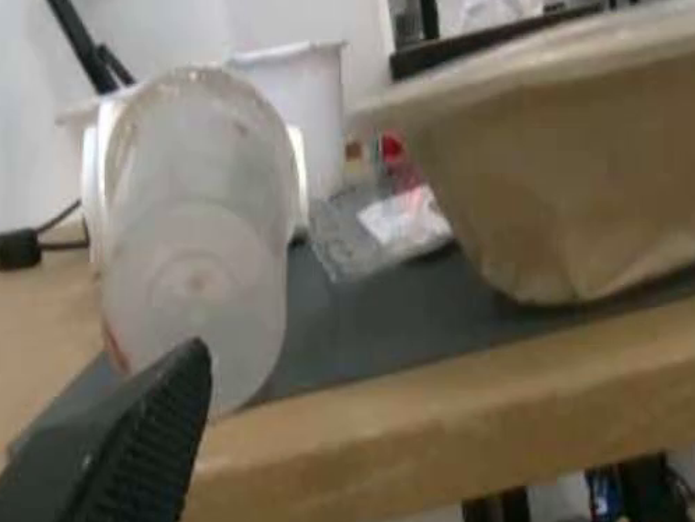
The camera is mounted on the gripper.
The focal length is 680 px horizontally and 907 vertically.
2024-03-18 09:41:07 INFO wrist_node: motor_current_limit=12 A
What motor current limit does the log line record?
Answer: The log line records a motor current limit of 12 A.
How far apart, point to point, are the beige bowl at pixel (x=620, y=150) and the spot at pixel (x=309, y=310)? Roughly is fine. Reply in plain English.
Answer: ~153 millimetres
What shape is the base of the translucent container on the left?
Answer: Round
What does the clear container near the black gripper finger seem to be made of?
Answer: Translucent plastic
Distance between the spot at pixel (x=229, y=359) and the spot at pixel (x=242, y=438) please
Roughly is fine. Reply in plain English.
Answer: roughly 21 millimetres
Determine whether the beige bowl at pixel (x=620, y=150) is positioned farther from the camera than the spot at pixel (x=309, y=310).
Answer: no
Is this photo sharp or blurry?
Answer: The photo is rather blurry, with soft edges and little fine detail.
